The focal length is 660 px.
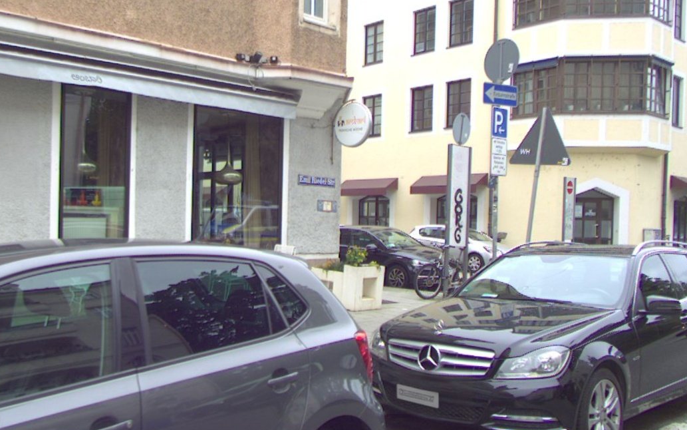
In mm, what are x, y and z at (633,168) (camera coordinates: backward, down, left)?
(-25001, -1513, -9707)

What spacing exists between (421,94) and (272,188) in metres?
18.4

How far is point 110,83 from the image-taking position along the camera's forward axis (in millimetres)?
8800

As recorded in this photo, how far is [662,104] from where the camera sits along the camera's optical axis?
83.8 ft

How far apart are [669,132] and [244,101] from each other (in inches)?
770

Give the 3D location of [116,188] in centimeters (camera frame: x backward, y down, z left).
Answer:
(-972, -40, 349)

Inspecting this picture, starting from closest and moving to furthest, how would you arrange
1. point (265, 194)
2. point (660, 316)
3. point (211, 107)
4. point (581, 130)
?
1. point (660, 316)
2. point (211, 107)
3. point (265, 194)
4. point (581, 130)

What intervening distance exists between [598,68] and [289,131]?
1643 cm

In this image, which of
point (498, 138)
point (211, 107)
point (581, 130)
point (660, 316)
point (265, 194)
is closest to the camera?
point (660, 316)

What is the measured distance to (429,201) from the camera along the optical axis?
93.9 feet

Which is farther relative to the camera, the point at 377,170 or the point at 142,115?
the point at 377,170

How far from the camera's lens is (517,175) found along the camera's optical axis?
26018 millimetres

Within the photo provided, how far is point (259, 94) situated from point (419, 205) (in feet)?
61.0

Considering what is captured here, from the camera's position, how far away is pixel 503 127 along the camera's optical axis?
86.8ft

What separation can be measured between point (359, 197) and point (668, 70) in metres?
12.6

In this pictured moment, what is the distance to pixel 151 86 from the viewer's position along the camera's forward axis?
9.35 metres

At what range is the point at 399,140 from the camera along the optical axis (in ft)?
97.3

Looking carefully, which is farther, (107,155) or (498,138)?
(498,138)

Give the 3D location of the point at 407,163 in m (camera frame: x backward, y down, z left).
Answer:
(-29.35, -2.12, -2.58)

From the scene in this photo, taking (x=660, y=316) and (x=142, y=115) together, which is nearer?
(x=660, y=316)

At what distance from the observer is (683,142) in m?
27.8

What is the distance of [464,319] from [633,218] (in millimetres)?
21910

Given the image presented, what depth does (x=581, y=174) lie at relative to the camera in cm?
2497
